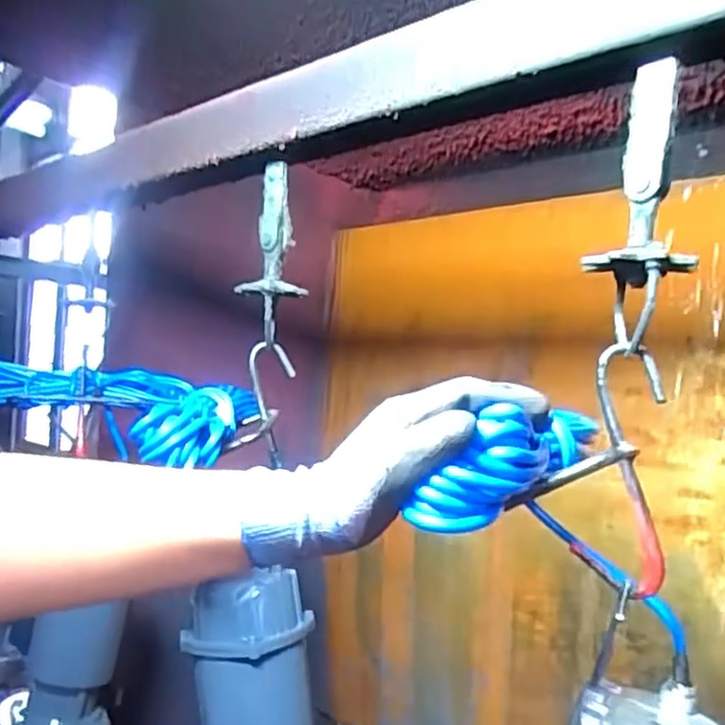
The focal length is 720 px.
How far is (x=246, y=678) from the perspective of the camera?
753 millimetres

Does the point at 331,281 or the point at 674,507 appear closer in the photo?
the point at 674,507

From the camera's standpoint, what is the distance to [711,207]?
1.19 metres

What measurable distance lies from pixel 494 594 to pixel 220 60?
1070mm

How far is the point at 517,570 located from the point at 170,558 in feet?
3.45

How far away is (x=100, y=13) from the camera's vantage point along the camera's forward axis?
1.06m

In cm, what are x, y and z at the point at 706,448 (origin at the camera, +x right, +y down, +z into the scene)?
(55.8, 14.2, 118.2)

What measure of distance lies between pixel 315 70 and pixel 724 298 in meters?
0.81

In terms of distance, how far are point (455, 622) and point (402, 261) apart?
2.618ft

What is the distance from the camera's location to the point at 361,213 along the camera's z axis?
1.88 metres

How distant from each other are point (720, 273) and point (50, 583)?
44.23 inches

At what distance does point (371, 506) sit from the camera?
39.9cm

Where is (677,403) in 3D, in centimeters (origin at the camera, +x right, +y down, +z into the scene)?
(52.5, 7.1, 121.8)

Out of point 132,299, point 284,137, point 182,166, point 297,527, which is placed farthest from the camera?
point 132,299

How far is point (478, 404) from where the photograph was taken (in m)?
0.43

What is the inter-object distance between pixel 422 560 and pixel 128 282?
0.92 meters

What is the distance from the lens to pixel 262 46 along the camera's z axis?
3.722 ft

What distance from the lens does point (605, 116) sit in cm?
132.9

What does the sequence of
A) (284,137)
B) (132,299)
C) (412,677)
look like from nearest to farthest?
(284,137) < (412,677) < (132,299)

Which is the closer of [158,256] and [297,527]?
[297,527]

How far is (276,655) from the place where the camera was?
2.475ft

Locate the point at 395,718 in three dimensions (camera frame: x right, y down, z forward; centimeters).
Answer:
(7.5, 80.9, 157.7)

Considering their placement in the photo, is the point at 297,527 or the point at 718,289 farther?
the point at 718,289
